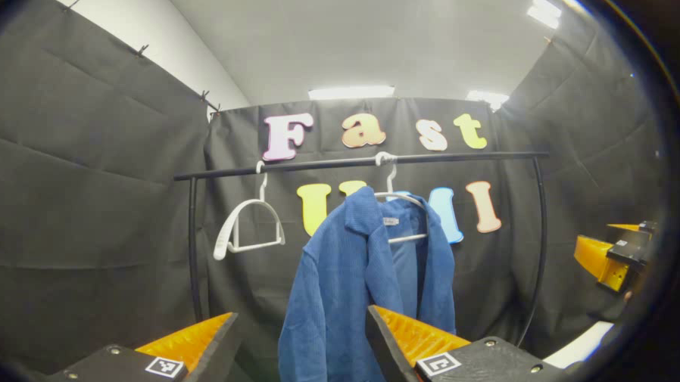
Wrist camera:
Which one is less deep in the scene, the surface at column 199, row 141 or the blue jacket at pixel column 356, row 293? The blue jacket at pixel column 356, row 293 sits closer.
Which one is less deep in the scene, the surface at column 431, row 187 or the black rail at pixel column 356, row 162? The black rail at pixel column 356, row 162 sits closer.
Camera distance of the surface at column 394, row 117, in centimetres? 130.0 centimetres from the camera.
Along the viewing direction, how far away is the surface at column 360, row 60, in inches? Roughly 89.8 inches from the viewpoint.
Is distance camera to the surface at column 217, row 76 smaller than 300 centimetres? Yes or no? Yes
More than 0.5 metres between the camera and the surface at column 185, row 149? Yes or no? Yes
